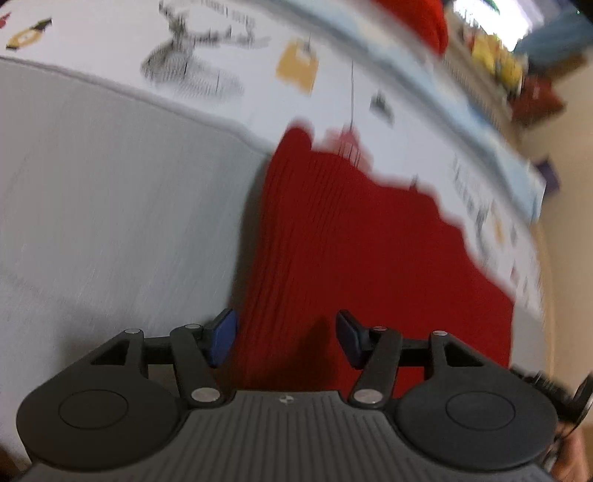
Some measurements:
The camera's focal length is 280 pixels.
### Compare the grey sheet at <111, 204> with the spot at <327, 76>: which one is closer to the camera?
the grey sheet at <111, 204>

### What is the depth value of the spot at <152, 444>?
roughly 1.6 inches

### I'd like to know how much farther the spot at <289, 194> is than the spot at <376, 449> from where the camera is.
roughly 6.3 inches

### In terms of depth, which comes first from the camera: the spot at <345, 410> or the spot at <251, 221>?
the spot at <345, 410>

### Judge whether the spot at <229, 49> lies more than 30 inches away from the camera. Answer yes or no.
no

